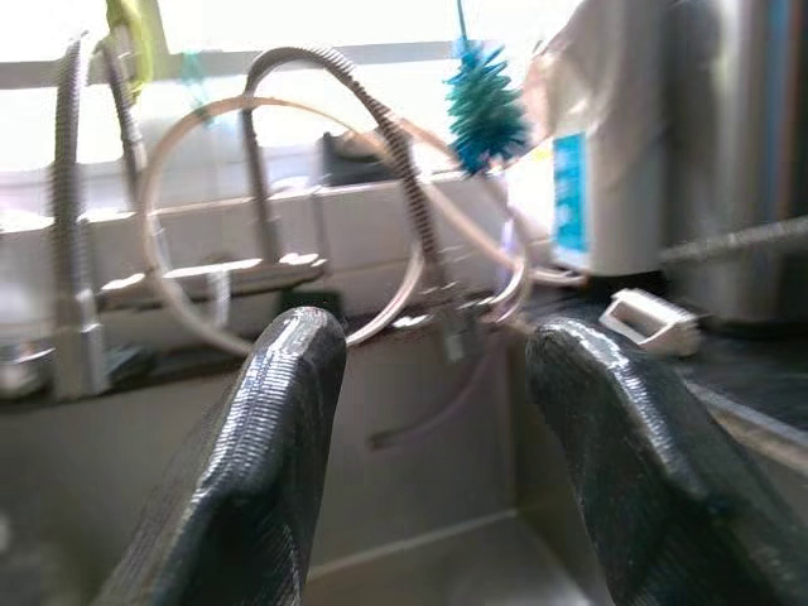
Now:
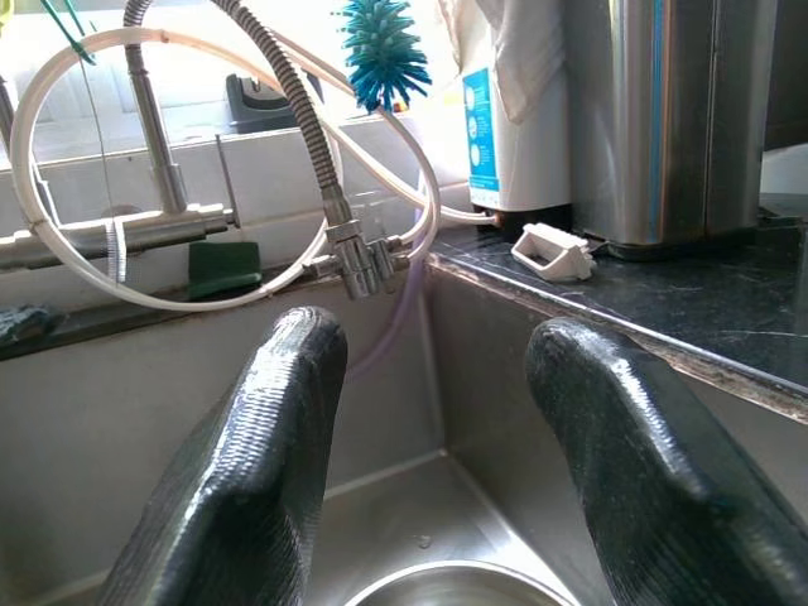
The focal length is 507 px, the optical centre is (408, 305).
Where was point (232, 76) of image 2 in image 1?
[327, 134]
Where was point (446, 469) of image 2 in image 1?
[515, 529]
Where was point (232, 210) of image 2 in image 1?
[326, 260]
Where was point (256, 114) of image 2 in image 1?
[349, 169]
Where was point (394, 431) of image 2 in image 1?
[466, 487]
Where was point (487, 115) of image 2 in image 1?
[579, 176]
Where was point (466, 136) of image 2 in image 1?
[554, 197]
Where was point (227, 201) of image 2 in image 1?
[322, 251]
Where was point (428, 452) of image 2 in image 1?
[498, 511]
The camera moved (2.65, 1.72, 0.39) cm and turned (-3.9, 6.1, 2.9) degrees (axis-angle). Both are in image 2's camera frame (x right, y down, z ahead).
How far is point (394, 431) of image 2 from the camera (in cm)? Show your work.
Match in image 1: (466, 487)
Lens distortion: small
With the camera's turn undone = (466, 487) rotated by (3.9, -6.1, -2.9) degrees = (419, 446)
Disparity in x = 419 - 394 = 25 px
Pixels from centre = 419 - 408 = 11 px
Depth = (focal length * move right - pixels from centre * move ahead) / disparity = (507 * 2.65 - 11 * 0.39) / 25 = (1343.55 - 4.29) / 25 = 1339.26 / 25 = 53.6 cm
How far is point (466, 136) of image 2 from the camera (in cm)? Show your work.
Match in image 1: (554, 197)
Lens distortion: small
With the camera's turn undone = (554, 197) rotated by (3.9, -6.1, -2.9) degrees = (493, 157)
Disparity in x = 493 - 466 = 27 px
Pixels from centre = 493 - 408 = 85 px
Depth = (focal length * move right - pixels from centre * move ahead) / disparity = (507 * 2.65 - 85 * 0.39) / 27 = (1343.55 - 33.15) / 27 = 1310.4 / 27 = 48.5 cm
